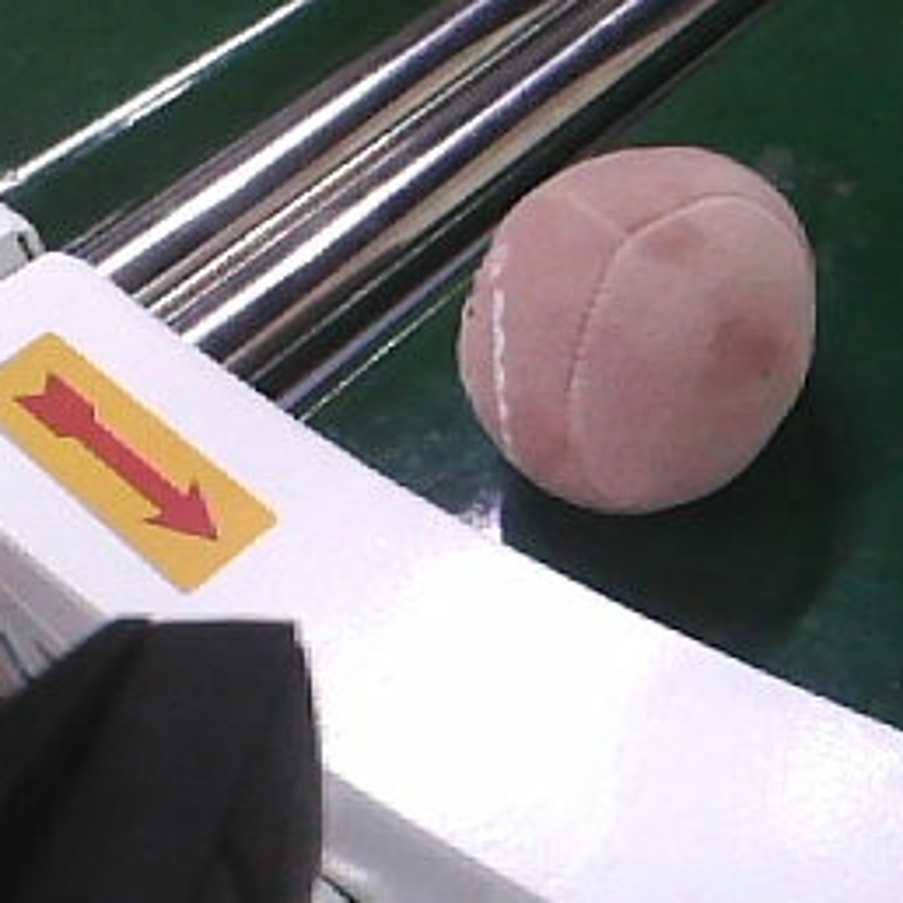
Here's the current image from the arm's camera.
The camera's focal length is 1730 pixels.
Operator: in the image, relative to the plush, is the red-arrow label left or right?
Robot: Left
Operator: Robot gripper fingers open to 5 cm: is the plush too wide to fit between them?
Robot: Yep
